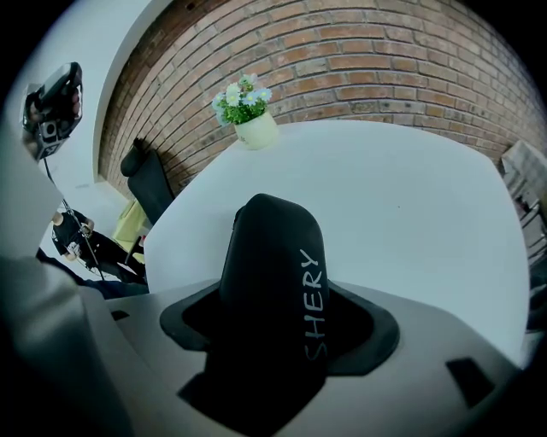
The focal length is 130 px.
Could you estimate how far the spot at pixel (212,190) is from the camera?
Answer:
28.6 centimeters
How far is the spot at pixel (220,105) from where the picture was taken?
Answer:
22.7 centimeters
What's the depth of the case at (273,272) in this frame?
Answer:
8.4 centimeters
